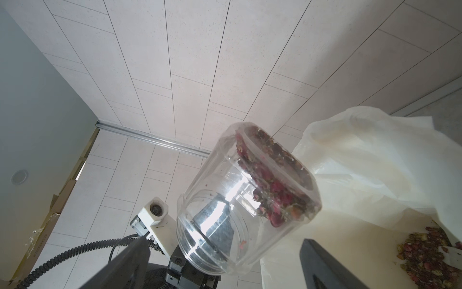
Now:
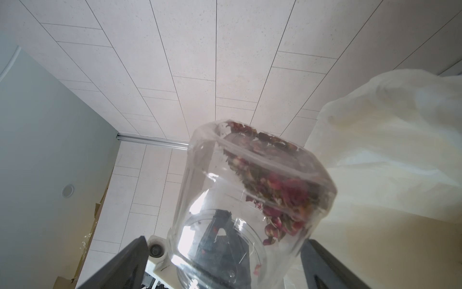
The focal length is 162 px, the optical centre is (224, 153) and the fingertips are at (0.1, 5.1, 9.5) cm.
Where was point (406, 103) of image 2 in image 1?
[369, 131]
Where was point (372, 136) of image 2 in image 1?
[342, 153]
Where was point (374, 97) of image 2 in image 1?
[347, 123]
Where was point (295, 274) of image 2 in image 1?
[272, 266]
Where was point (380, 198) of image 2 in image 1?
[342, 205]
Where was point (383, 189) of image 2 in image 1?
[345, 197]
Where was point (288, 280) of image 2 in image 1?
[264, 270]
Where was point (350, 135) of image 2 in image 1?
[327, 150]
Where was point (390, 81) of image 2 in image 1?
[360, 113]
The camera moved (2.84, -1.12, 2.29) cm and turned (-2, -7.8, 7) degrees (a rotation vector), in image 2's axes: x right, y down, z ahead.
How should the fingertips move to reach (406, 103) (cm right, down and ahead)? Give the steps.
Same point in image 1: (369, 131)
Lens distortion: small
Without the rotation = (369, 131) rotated by (2, 7.8, -7) degrees = (411, 100)
Shift in x = 411 - 406 = 5 px, too small to triangulate
Depth ≈ 10.6 cm
Right of the camera ≈ 12.0 cm
Down from the camera ≈ -3.0 cm
From the fingertips = (right, down, depth) - fingertips = (12.0, -3.0, 10.6) - (0.1, 5.1, 9.5) = (11.9, -8.1, 1.1) cm
Would the fingertips close on that exact spot? no
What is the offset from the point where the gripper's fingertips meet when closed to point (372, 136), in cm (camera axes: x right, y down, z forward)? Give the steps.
Same point in image 1: (342, 153)
Lens distortion: small
Without the rotation = (342, 153) rotated by (2, 7.8, -7) degrees = (379, 129)
Shift in x = 379 - 372 = 7 px, too small to triangulate
Depth ≈ 15.4 cm
Right of the camera ≈ 14.2 cm
Down from the camera ≈ -1.5 cm
From the fingertips = (right, down, depth) - fingertips = (14.2, -1.5, 15.4) - (0.1, 5.1, 9.5) = (14.1, -6.6, 5.9) cm
Would the fingertips close on that exact spot? no
